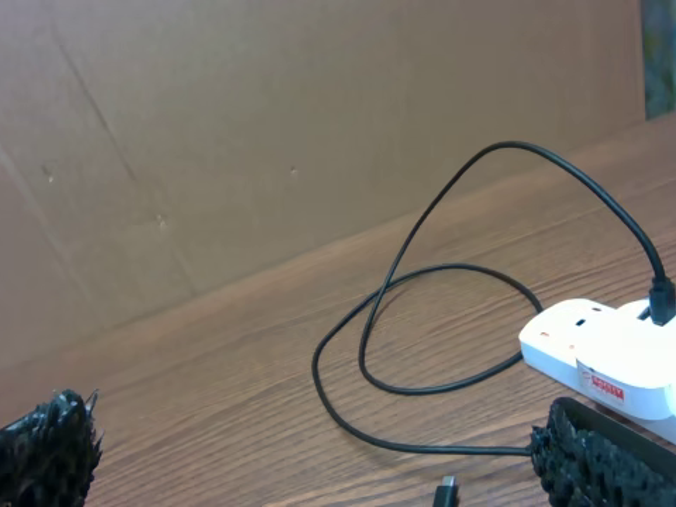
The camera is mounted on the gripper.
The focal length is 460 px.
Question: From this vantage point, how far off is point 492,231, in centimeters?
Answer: approx. 53 cm

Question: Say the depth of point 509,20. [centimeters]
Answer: approx. 57 cm

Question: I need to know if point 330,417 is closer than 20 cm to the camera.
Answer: no

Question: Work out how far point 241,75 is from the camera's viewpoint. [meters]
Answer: approx. 0.55 m

